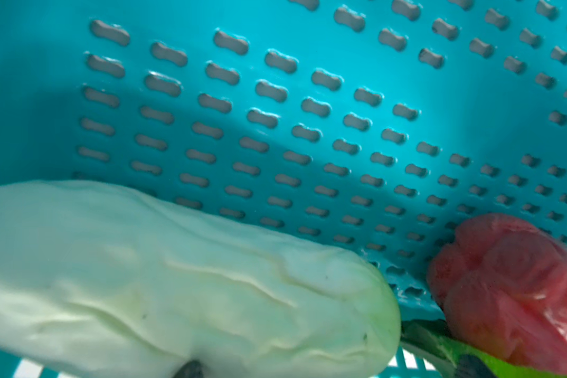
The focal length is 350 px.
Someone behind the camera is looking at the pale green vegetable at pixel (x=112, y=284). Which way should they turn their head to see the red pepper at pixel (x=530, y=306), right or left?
Right.
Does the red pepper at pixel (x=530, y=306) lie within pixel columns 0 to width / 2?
No.
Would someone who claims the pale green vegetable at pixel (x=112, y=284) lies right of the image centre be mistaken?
Yes.
